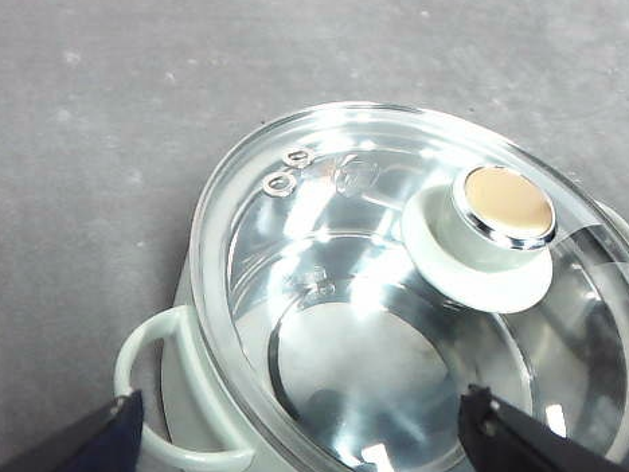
Operator: Relative to my fingertips, how far to the side is the lid at <428, 311> in m?
Robot: Right: 0.081 metres
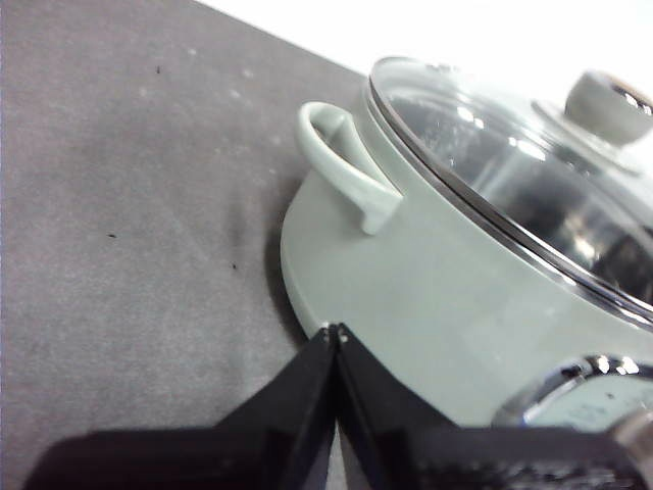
Operator: Relative to my fingertips, how far to the side is the pot at <459, 296> in m?
Robot: Right: 0.052 metres
